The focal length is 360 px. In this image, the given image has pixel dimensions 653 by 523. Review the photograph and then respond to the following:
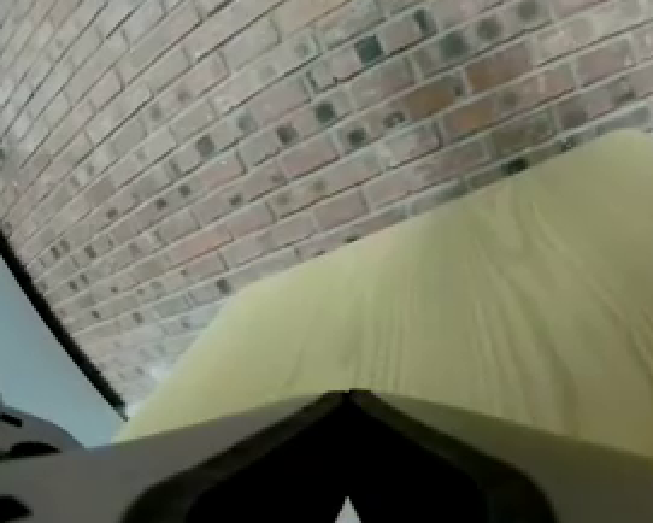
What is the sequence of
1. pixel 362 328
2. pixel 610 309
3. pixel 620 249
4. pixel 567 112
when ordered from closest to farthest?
1. pixel 610 309
2. pixel 620 249
3. pixel 362 328
4. pixel 567 112

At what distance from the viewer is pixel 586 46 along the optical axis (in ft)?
1.457

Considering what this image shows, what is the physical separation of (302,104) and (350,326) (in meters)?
0.461

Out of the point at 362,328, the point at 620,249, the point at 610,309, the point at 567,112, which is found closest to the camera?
the point at 610,309

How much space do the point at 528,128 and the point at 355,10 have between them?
359 mm

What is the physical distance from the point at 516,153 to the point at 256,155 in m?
0.491

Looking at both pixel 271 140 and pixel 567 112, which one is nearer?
pixel 567 112

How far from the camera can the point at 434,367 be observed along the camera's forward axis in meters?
0.222

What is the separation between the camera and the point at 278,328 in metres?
0.394

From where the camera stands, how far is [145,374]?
119.3cm

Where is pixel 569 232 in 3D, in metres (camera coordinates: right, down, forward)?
(0.193, -0.019, 0.254)

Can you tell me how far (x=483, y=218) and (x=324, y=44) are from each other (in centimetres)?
41.9

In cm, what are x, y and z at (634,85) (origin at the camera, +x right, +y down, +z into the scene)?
(52.1, -28.3, 44.6)

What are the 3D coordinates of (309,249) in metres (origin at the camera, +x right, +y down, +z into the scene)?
(-0.036, -0.025, 0.769)

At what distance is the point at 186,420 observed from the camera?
317 mm

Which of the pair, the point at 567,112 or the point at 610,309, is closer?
the point at 610,309

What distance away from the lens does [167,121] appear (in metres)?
0.708

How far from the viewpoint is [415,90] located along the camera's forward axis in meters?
0.559

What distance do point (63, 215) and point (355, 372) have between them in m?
1.065

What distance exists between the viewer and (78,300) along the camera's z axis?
1113mm

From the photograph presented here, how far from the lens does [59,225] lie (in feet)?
3.172

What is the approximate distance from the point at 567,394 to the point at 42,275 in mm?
1484

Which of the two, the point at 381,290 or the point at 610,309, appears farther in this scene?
the point at 381,290
